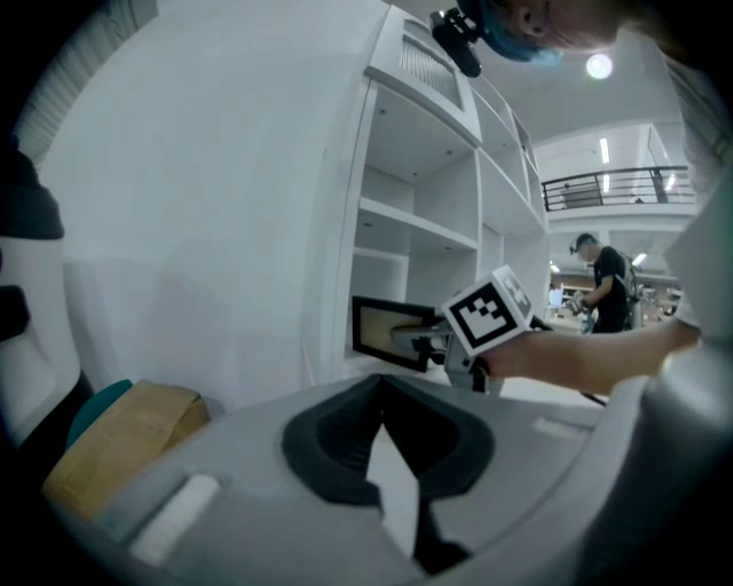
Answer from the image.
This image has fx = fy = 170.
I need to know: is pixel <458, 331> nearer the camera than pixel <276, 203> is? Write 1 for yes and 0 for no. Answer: 1
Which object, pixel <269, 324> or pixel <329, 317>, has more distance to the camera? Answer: pixel <269, 324>
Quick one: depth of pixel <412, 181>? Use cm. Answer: about 49.5 cm
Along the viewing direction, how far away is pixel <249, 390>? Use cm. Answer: about 37.6 cm
